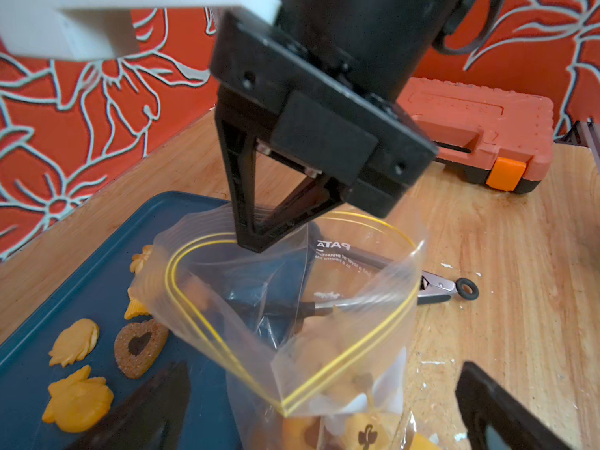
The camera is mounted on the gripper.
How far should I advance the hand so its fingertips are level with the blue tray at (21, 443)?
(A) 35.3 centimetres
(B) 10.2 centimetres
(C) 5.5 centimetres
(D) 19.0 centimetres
C
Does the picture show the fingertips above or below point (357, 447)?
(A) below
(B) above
B
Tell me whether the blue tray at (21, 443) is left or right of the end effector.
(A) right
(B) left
B
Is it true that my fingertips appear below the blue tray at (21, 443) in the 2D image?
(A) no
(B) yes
A
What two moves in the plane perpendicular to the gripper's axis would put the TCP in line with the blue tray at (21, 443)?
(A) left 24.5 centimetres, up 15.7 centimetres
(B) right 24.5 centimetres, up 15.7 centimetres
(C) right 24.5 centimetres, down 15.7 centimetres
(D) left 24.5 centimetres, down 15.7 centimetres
D
